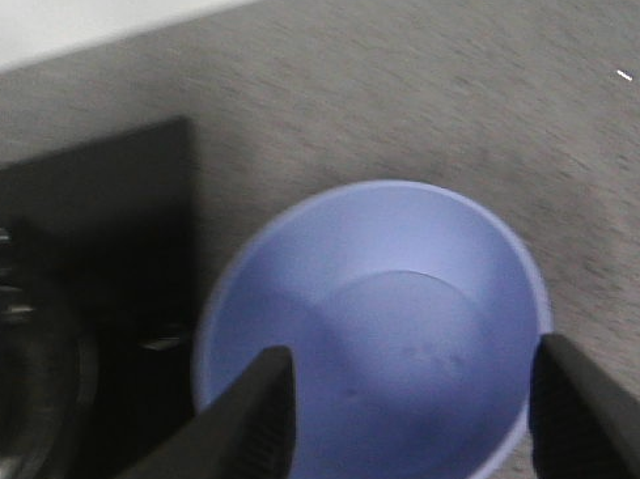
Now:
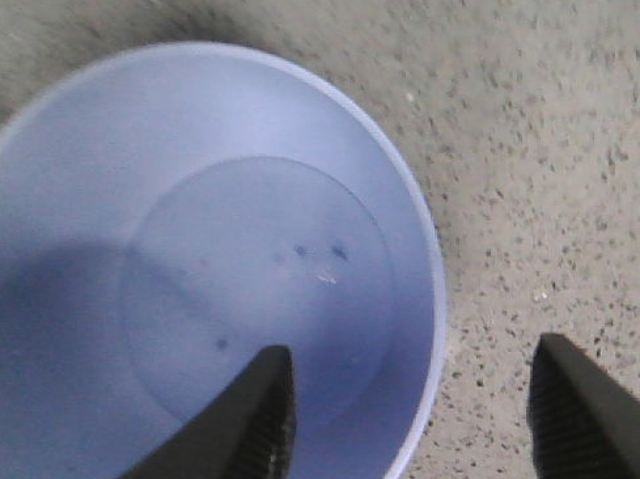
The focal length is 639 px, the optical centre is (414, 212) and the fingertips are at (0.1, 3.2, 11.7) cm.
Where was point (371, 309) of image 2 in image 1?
[468, 402]
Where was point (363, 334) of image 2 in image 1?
[458, 415]
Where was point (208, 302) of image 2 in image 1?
[352, 362]
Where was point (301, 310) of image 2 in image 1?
[415, 389]
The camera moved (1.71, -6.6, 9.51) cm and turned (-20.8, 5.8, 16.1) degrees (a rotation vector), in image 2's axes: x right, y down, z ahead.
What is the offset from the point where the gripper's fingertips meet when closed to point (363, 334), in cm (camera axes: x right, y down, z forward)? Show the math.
In image 1: (458, 415)
Lens distortion: small
With the camera's turn undone = (458, 415) rotated by (20.8, -5.8, -16.1) degrees = (413, 169)
Parallax in y = 169 - 334 = -165 px
Pixels from centre = 169 - 212 = -43 px
Depth = (focal length * move down - pixels from centre * move ahead) / parallax = (639 * (-6.6) - (-43) * 9.51) / (-165) = (-4217.4 - (-408.93)) / (-165) = -3808.47 / (-165) = 23.1 cm
Right of the camera = (x - centre x) * depth / focal length = (363 - 414) * 23.1 / 639 = -1.8 cm
Down from the camera = (y - centre y) * depth / focal length = (334 - 212) * 23.1 / 639 = 4.4 cm
Offset = (right, down, depth) - fingertips = (-1.8, 4.4, 23.1) - (0.1, 3.2, 11.7) = (-1.9, 1.2, 11.4) cm
Between the fingers? no
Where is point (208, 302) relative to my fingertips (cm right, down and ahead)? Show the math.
In image 1: (352, 362)
Lens distortion: small
With the camera's turn undone = (352, 362) rotated by (20.8, -5.8, -16.1) degrees = (300, 150)
Parallax in y = 150 - 302 = -152 px
Pixels from centre = 150 - 212 = -62 px
Depth = (focal length * move down - pixels from centre * move ahead) / parallax = (639 * (-6.6) - (-62) * 9.51) / (-152) = (-4217.4 - (-589.62)) / (-152) = -3627.78 / (-152) = 23.9 cm
Right of the camera = (x - centre x) * depth / focal length = (208 - 414) * 23.9 / 639 = -7.7 cm
Down from the camera = (y - centre y) * depth / focal length = (302 - 212) * 23.9 / 639 = 3.4 cm
Offset = (right, down, depth) - fingertips = (-7.7, 3.4, 23.9) - (0.1, 3.2, 11.7) = (-7.8, 0.2, 12.2) cm
Between the fingers? no
